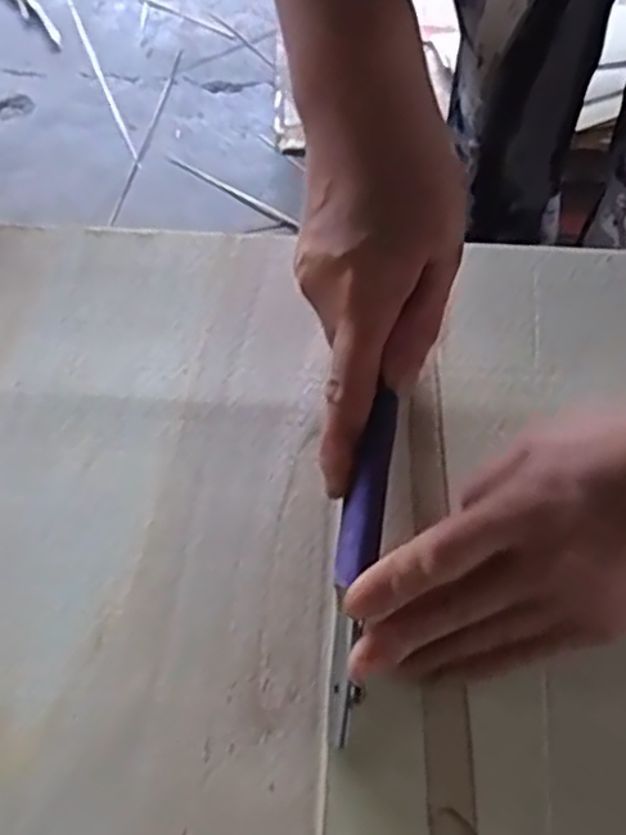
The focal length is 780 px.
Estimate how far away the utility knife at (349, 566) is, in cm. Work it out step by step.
Edges: (379, 385), (334, 740)
True size across the view ≈ 14.8 cm
Apparent size = √((379 − 334)² + (740 − 385)²) = 358 px
Depth = focal length × true size / apparent size = 780 × 14.8 / 358 = 32.2 cm
